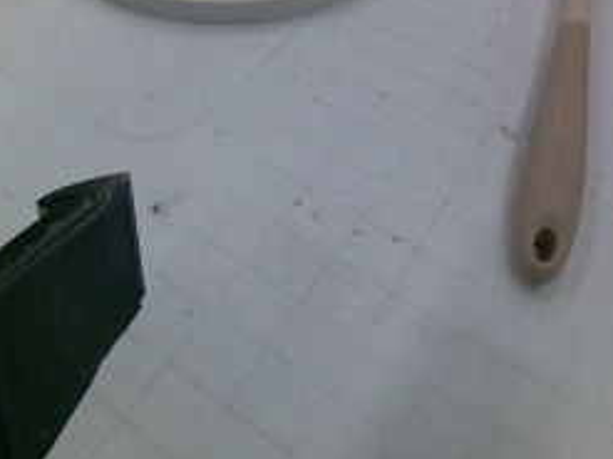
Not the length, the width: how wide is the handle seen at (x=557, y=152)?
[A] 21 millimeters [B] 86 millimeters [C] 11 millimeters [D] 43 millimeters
[A] 21 millimeters

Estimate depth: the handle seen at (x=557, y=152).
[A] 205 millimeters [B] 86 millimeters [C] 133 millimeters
[A] 205 millimeters

